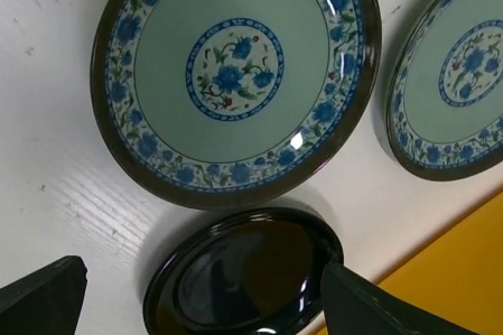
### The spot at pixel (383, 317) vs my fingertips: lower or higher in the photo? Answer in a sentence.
In the photo, the spot at pixel (383, 317) appears lower than the fingertips.

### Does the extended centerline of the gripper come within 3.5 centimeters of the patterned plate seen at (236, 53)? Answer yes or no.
yes

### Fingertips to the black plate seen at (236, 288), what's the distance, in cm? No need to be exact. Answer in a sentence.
Distance from the claw tips to the black plate seen at (236, 288) is estimated at 17 centimeters.

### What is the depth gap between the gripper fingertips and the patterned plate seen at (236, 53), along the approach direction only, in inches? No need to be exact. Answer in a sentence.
Looking down the gripper's axis, the fingertips are behind the patterned plate seen at (236, 53) by 5 inches.

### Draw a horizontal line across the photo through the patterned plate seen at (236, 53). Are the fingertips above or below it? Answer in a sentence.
The fingertips appear below the patterned plate seen at (236, 53) in the photo.

